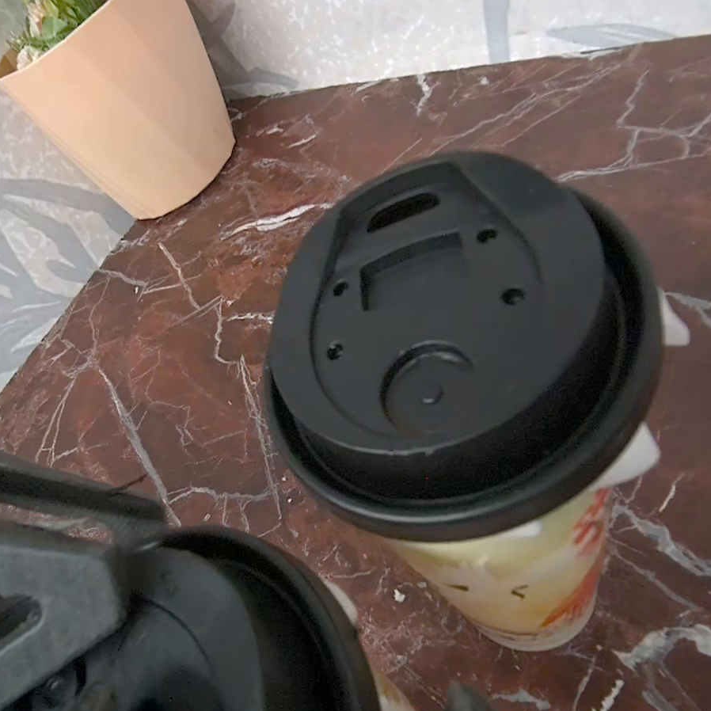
A gripper closing on the black lid near (461, 366) needs an opening of about 8.1 cm.
The range from the camera to the black lid near (461, 366) is 10.7 cm.
